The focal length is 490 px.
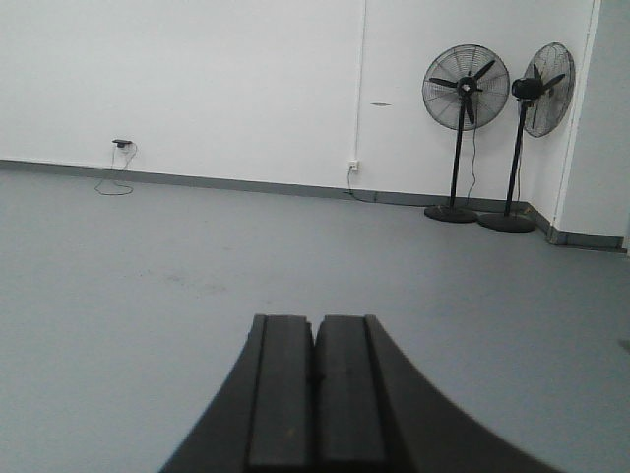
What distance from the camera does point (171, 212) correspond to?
11.863 feet

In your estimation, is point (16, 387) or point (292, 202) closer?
point (16, 387)

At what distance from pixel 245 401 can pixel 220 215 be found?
11.655ft

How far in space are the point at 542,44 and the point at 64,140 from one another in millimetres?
4116

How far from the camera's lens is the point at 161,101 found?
4.255 m

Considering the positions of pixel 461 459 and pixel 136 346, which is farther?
pixel 136 346

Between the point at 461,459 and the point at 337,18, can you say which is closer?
the point at 461,459

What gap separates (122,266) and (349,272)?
1.208m

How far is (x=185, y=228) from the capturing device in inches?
128.83

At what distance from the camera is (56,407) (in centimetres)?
150.2

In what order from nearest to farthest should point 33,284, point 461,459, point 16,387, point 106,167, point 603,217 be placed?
1. point 461,459
2. point 16,387
3. point 33,284
4. point 603,217
5. point 106,167

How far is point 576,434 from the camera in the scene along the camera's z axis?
58.79 inches

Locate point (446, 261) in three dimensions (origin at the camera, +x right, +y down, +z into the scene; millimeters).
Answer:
(771, 243, 2867)

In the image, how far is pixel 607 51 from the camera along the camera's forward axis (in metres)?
2.887

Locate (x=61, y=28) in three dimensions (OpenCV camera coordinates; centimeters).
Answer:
(-218.2, -165.7, 423.2)

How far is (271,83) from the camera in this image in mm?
4058

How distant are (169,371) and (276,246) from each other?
1.364 metres

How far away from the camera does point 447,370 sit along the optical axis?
178.7cm

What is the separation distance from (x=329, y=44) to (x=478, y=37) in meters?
1.140

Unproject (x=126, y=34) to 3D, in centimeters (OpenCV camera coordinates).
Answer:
(-159.2, -156.8, 415.2)

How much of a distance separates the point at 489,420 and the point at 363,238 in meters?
1.753

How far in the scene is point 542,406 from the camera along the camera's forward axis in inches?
63.58

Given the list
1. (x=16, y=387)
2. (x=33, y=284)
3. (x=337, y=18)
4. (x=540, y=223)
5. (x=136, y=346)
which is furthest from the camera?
(x=337, y=18)
